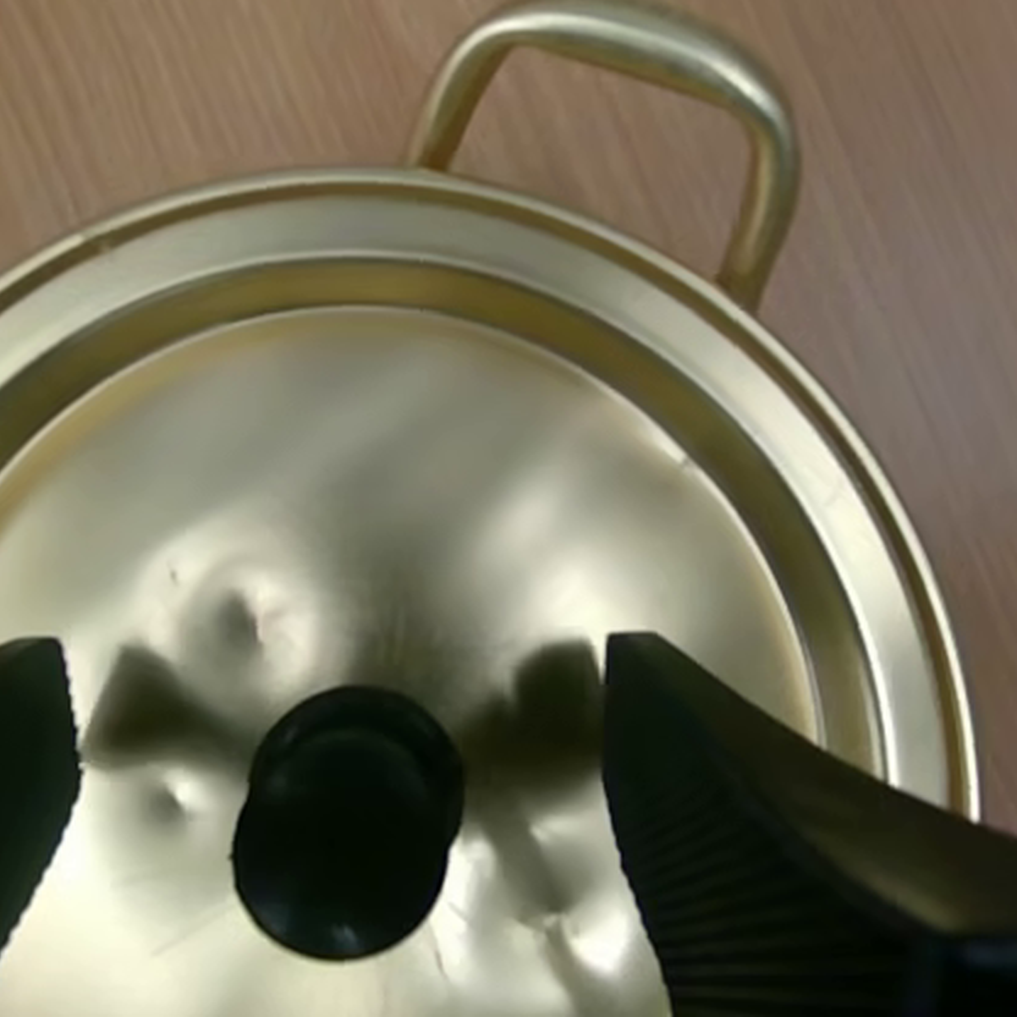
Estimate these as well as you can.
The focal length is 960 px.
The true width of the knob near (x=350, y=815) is 2.4 cm.
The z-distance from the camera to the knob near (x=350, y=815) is 10.5 cm.
